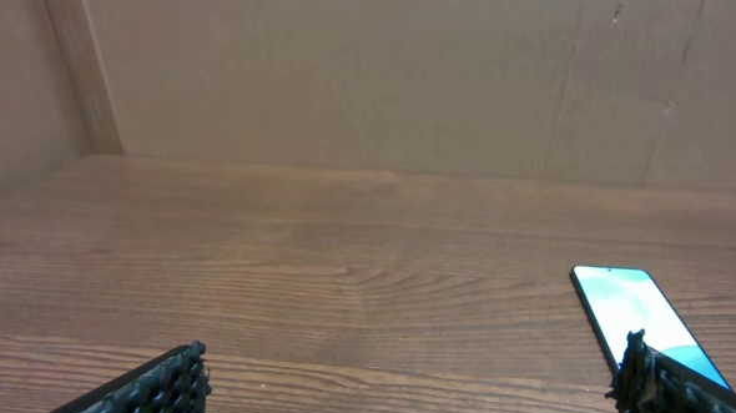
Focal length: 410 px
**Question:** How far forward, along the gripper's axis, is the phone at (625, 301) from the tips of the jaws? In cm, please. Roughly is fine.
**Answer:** 23 cm

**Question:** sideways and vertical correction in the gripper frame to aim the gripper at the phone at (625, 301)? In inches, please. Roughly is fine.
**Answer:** 8 in right, 6 in down

